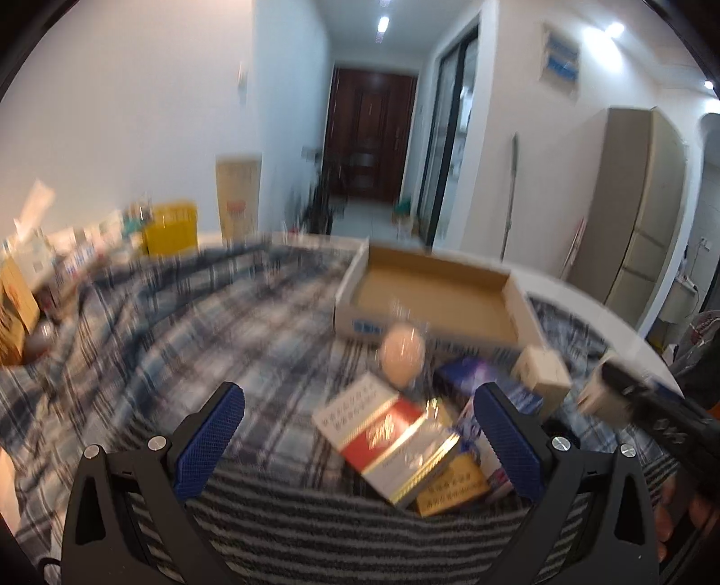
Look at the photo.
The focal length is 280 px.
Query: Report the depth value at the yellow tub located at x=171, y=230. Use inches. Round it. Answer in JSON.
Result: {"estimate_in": 13}
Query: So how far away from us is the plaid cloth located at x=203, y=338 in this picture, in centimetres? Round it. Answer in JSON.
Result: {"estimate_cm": 26}
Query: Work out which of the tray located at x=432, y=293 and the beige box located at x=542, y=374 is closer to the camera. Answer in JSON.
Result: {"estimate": "beige box"}
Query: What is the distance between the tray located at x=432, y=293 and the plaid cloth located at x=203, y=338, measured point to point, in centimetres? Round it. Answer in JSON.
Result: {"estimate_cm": 31}
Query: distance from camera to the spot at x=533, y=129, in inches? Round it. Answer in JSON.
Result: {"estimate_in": 45}
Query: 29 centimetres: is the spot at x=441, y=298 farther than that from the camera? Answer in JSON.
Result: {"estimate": true}
